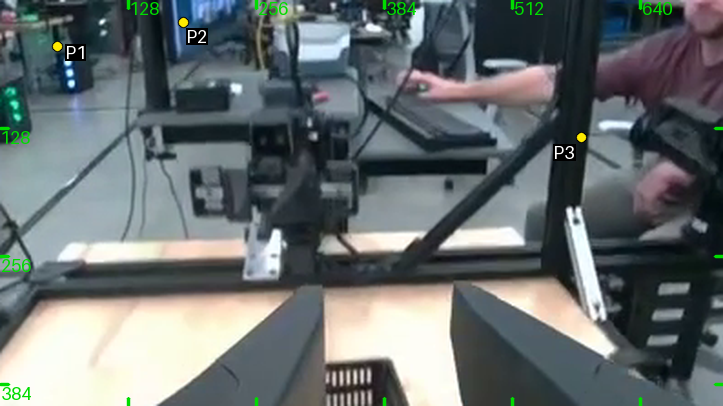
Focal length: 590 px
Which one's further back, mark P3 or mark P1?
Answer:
Mark P1.
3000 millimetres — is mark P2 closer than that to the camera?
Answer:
Yes.
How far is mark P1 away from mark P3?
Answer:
5759 millimetres.
